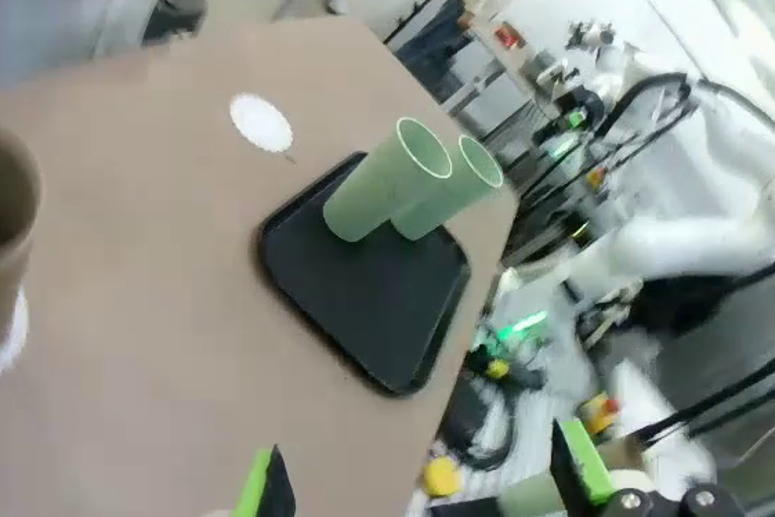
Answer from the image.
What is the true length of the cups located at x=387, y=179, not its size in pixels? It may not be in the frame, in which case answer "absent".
about 0.162 metres
